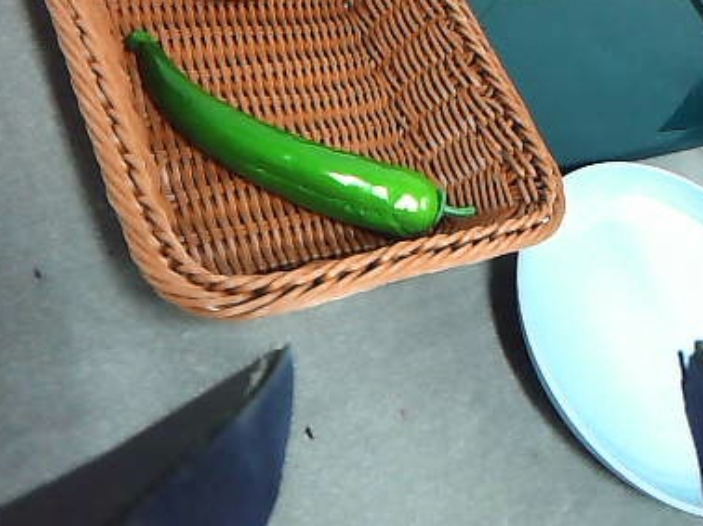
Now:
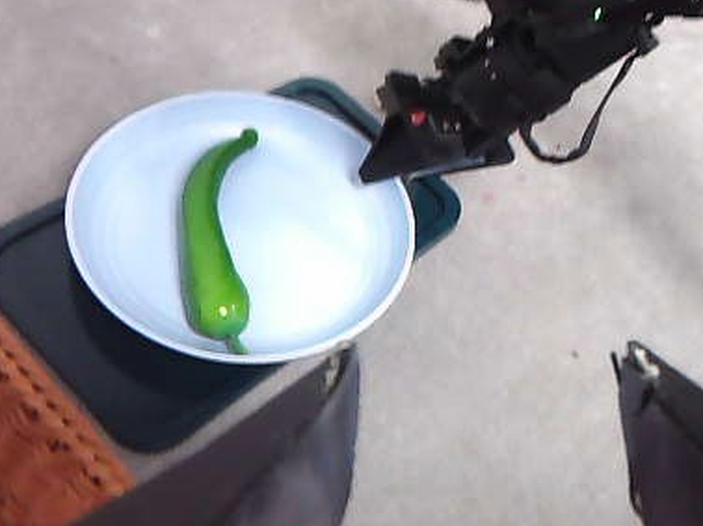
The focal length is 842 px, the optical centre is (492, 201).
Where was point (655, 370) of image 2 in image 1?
on the gripper
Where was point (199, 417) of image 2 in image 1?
hidden
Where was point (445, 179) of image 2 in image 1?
out of view
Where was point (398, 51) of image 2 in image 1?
out of view
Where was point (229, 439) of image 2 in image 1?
on the gripper
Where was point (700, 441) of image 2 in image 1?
on the gripper
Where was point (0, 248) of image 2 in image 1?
out of view
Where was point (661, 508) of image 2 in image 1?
on the gripper
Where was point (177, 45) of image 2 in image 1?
out of view
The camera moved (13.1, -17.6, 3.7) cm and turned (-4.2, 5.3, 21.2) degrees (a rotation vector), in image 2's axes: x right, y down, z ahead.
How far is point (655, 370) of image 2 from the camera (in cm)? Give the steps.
Same point in image 1: it moves with the camera, so can't triangulate
Depth ~ 10.4 cm
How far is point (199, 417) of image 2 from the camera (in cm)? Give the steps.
Same point in image 1: hidden, so can't triangulate
Depth ~ 45.5 cm
